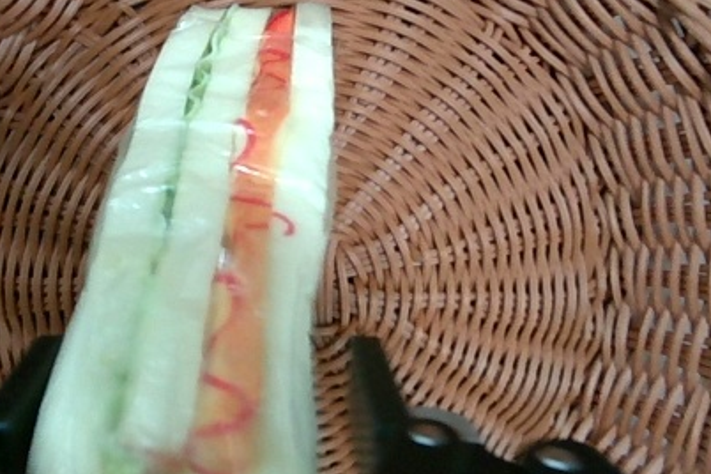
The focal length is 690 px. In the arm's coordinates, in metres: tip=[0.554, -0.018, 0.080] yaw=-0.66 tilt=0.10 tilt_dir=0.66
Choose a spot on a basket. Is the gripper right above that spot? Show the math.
Basket: at (543, 64)
Spot straight below the gripper: (213, 363)
Error right in the picture ~ 0.109 m
Error up in the picture ~ 0.073 m
Picture right, in the arm's axes = (cos(yaw), sin(yaw)) = (cos(-0.66), sin(-0.66)) = (0.790, -0.613)
Picture up, in the arm's axes = (-sin(yaw), cos(yaw)) = (0.613, 0.790)
Move = error right * picture right + error up * picture up = 0.109 * (0.790, -0.613) + 0.073 * (0.613, 0.790) = (0.131, -0.009) m
Target = tip + move = (0.554, -0.018) + (0.131, -0.009) = (0.685, -0.027) m
Distance to move = sqrt(0.131**2 + (-0.009)**2) = 0.131 m
Lined up (within 0.02 m)? 0.131 >= 0.02, so no
